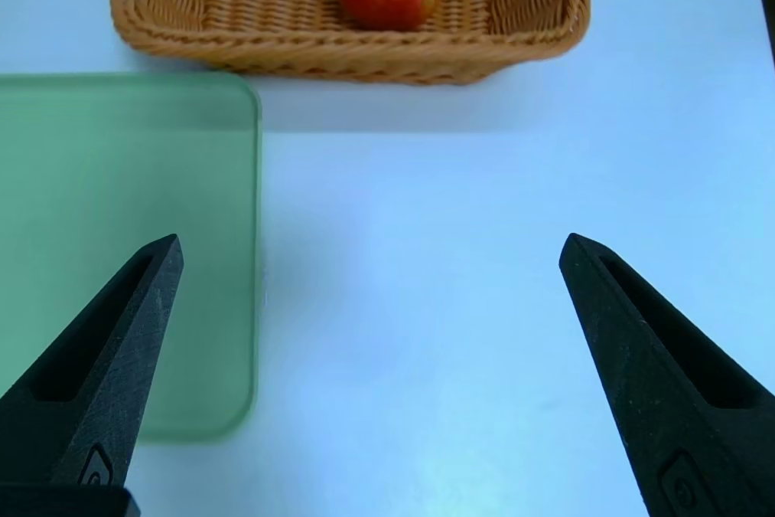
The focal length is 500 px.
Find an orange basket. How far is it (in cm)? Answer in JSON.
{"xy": [212, 37], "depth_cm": 30.4}
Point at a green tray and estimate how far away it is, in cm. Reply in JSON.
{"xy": [11, 178], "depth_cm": 37.0}
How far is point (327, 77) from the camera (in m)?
0.383
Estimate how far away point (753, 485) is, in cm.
6.1
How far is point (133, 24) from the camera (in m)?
0.302
